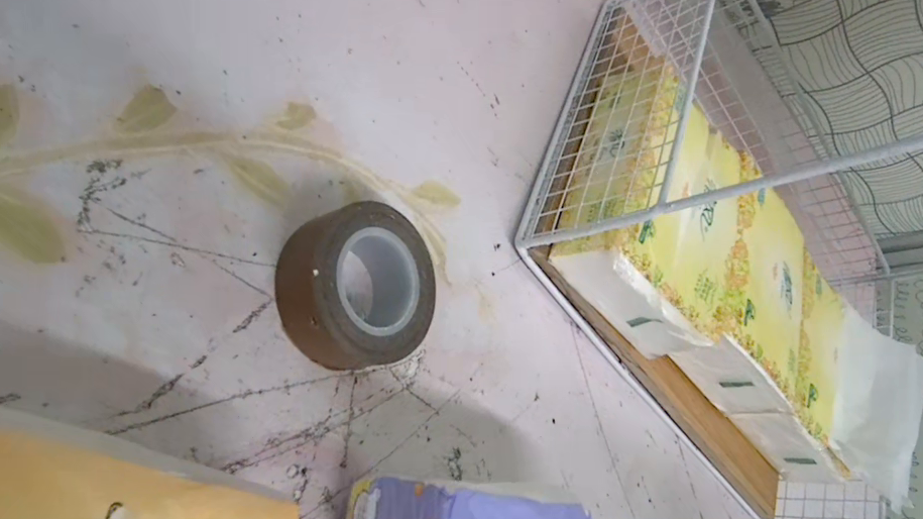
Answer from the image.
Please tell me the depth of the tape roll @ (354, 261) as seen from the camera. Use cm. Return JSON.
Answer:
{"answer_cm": 24}
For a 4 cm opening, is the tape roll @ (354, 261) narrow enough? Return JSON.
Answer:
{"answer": false}
